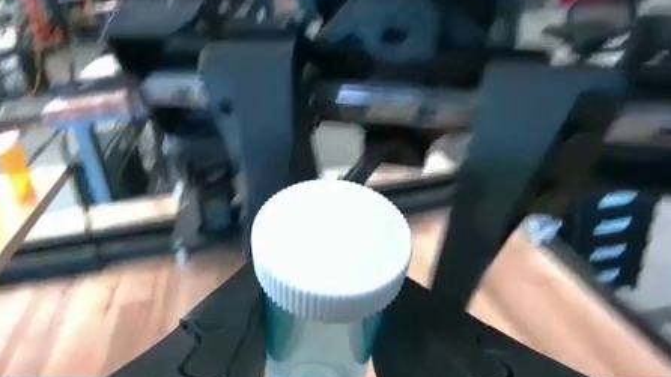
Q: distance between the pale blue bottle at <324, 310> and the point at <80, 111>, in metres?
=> The 3D distance between the pale blue bottle at <324, 310> and the point at <80, 111> comes to 1.58 m.
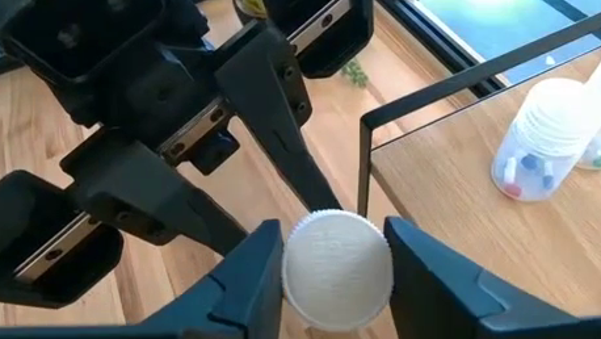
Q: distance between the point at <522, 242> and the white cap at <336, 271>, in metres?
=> The 3D distance between the point at <522, 242> and the white cap at <336, 271> comes to 0.16 m.
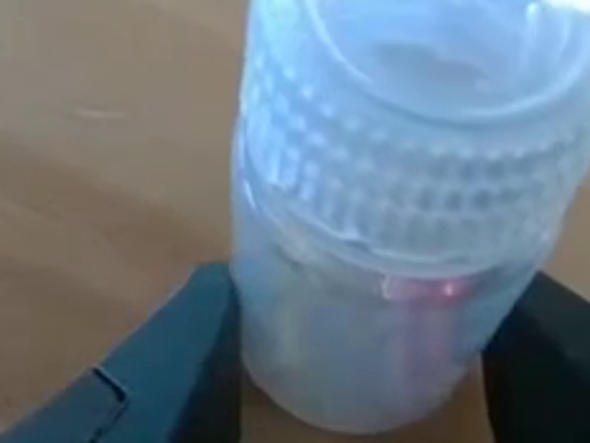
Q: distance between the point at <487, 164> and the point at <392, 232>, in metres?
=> The 3D distance between the point at <487, 164> and the point at <392, 232> comes to 0.01 m.
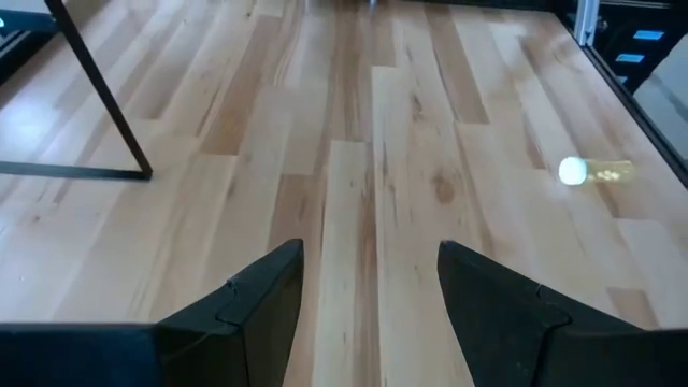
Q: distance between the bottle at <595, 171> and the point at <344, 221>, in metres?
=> The 3D distance between the bottle at <595, 171> and the point at <344, 221> comes to 0.26 m.
